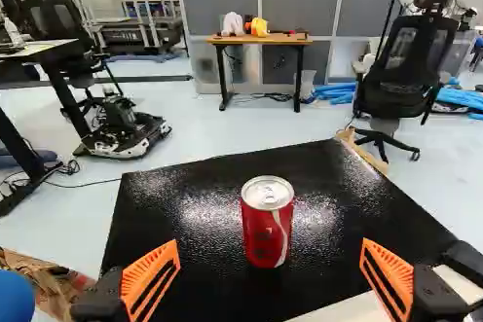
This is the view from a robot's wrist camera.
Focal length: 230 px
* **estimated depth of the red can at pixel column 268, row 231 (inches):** 9.4
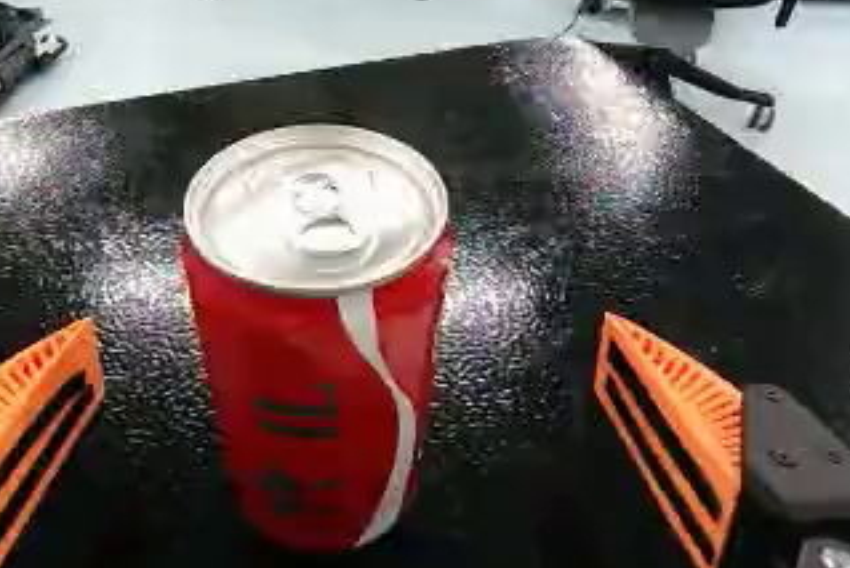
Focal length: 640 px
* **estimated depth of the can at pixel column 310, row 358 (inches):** 4.8
